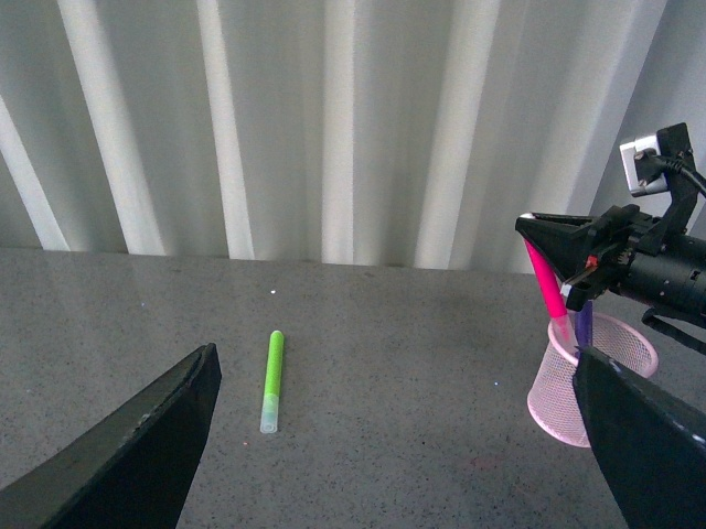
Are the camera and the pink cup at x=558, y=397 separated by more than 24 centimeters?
Yes.
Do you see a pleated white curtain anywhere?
Yes.
